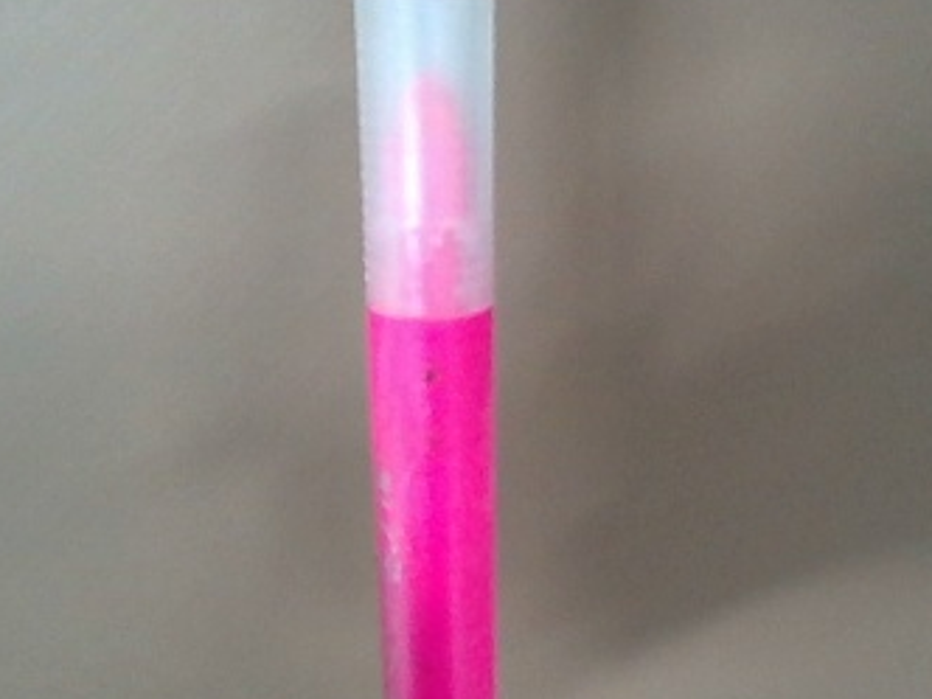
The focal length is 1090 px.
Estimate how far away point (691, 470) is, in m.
0.191
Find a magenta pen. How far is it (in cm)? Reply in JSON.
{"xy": [419, 40], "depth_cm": 11.8}
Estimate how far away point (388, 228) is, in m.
0.125
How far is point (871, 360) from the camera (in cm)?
18.2
